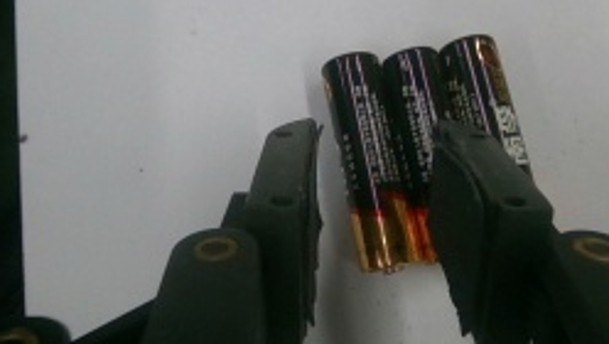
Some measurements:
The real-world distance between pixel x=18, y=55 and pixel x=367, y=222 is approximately 0.099 metres.
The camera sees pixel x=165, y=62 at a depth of 0.137 metres.
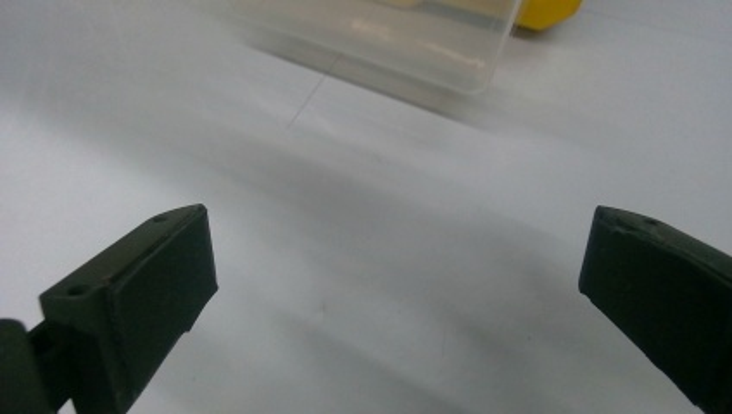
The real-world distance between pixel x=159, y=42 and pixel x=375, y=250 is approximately 0.155 metres.
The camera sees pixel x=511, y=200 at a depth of 0.140 metres.
